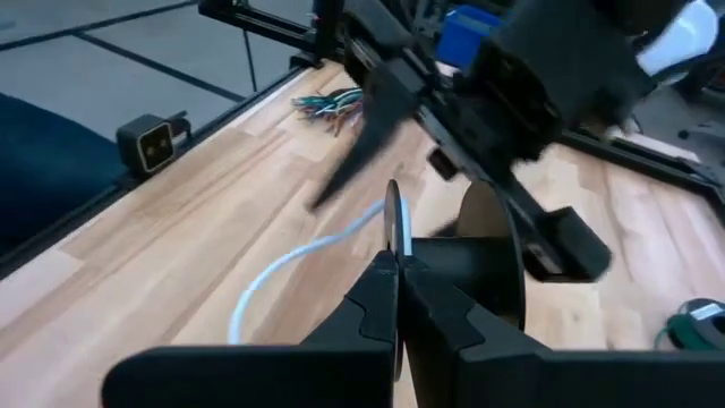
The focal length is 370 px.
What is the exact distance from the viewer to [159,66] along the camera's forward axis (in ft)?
6.599

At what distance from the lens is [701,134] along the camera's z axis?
3.014 metres

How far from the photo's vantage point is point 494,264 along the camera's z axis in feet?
0.394

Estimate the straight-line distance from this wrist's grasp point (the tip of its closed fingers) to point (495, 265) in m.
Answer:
0.034

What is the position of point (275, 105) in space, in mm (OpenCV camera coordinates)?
(-132, -149, 545)

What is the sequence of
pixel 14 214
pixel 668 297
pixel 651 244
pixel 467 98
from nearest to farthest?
pixel 467 98 < pixel 668 297 < pixel 651 244 < pixel 14 214

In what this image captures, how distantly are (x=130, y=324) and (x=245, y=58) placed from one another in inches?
91.05

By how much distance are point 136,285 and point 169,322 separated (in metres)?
0.047

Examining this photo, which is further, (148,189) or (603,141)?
(603,141)

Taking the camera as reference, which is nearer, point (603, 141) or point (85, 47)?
point (603, 141)

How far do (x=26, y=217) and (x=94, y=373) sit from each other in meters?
0.511

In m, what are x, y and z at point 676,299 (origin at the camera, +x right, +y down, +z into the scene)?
(0.362, 0.109, 0.422)

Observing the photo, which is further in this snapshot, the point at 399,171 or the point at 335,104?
the point at 335,104

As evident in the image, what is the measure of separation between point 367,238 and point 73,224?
0.900 feet

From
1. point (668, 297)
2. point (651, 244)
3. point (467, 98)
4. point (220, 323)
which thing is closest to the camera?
point (467, 98)

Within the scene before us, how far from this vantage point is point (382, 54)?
189 millimetres

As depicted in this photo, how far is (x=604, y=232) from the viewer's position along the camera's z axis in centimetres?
48.7

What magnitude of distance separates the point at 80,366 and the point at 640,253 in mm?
597

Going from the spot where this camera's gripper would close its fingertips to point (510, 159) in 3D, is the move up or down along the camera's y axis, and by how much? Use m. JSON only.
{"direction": "up", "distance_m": 0.043}

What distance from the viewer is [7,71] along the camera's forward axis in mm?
1707

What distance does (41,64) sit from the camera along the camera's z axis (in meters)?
1.805

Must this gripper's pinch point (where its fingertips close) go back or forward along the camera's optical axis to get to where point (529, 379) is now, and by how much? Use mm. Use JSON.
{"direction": "back", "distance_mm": 70}

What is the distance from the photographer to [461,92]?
19.4 cm

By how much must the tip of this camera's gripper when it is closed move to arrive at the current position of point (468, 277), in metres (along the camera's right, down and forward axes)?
(0.023, 0.004, 0.009)

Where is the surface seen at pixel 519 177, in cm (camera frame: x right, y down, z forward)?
(23.0, -4.3, 54.4)

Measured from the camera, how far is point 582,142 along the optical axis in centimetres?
64.7

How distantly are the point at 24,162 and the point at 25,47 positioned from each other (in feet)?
6.324
